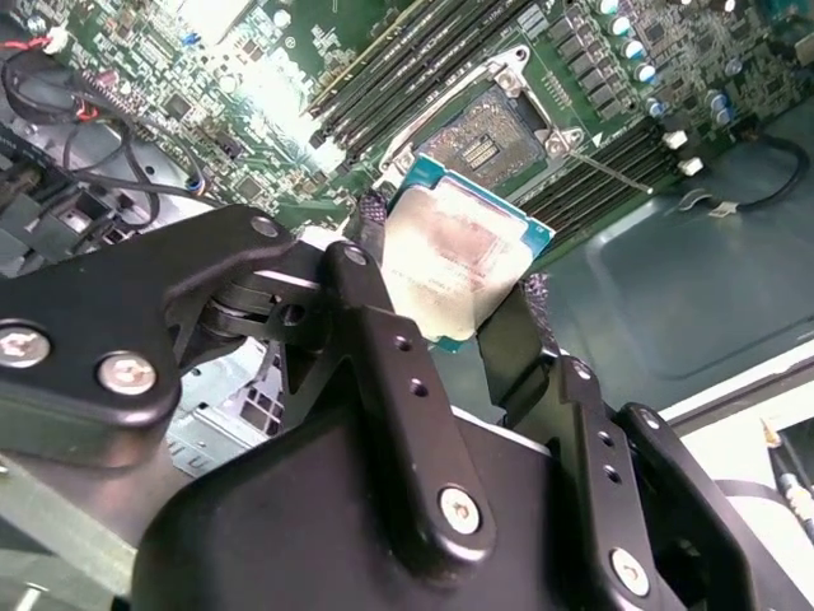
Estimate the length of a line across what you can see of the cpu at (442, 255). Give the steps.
True size ≈ 4.2 cm
Endpoints: (385, 221), (506, 293)
Size in the image = √((506 − 385)² + (293 − 221)²) = 141 px
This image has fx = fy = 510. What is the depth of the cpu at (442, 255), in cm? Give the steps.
Distance from the camera = focal length × true size ÷ size in the image = 510 × 4.2 ÷ 141 = 15.2 cm
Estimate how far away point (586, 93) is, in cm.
27.1
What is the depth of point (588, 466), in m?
0.084
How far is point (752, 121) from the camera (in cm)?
27.7
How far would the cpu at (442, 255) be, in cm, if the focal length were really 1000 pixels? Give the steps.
Distance from the camera = focal length × true size ÷ size in the image = 1000 × 4.2 ÷ 141 = 29.8 cm
